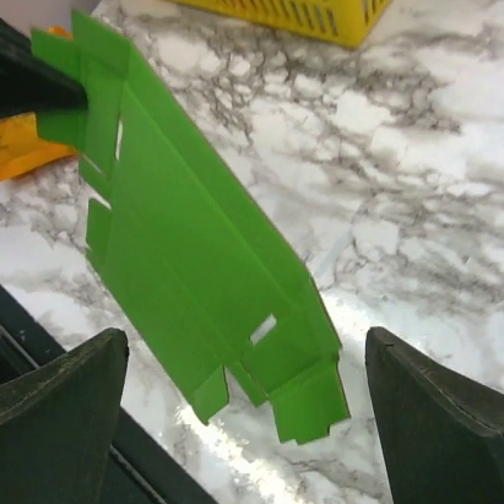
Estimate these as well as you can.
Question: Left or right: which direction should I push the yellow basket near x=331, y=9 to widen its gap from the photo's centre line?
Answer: Right

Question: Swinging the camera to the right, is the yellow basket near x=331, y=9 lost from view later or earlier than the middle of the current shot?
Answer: Later

